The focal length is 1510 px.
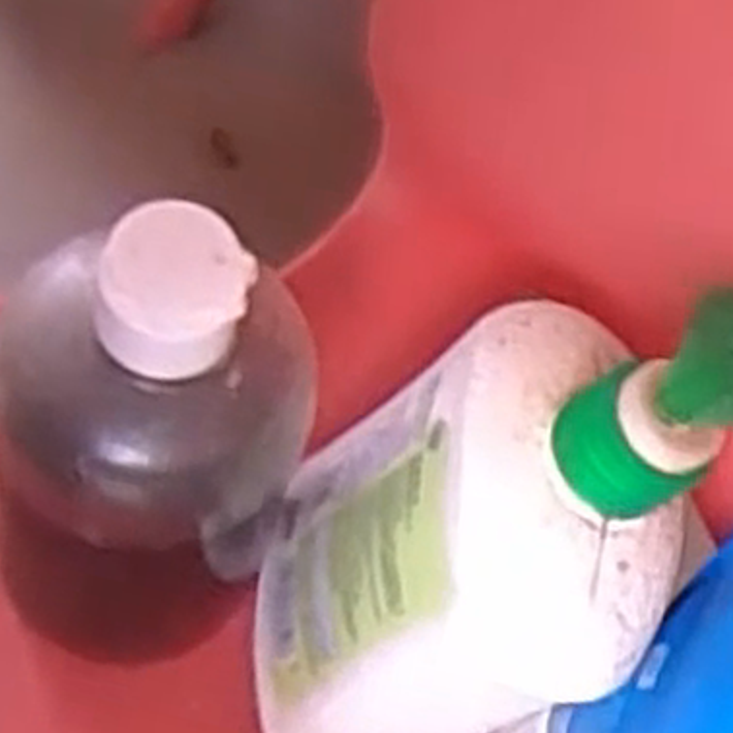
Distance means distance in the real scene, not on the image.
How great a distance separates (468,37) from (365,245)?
0.078 meters

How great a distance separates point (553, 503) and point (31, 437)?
0.115 metres

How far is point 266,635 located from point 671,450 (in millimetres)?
143

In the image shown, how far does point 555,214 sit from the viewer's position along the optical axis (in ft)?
1.259

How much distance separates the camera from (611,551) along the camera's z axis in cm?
32.3

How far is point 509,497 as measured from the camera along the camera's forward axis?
325 mm

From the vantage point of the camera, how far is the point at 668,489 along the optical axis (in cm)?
31.3

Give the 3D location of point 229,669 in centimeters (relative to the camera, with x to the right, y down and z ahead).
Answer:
(-3.8, 8.5, 42.1)

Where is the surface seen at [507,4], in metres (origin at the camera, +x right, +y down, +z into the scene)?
(0.035, -0.089, 0.374)

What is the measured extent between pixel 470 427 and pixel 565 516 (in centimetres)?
2.9

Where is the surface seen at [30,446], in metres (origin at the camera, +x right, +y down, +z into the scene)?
(-0.074, 0.018, 0.334)

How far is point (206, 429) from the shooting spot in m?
0.327

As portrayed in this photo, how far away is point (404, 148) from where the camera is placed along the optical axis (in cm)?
41.9

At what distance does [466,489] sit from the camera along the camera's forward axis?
0.330 metres

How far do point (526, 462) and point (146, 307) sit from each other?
0.286 feet

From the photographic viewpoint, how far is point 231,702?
1.369 ft

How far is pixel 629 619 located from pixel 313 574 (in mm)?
91

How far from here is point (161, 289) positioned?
30.5cm
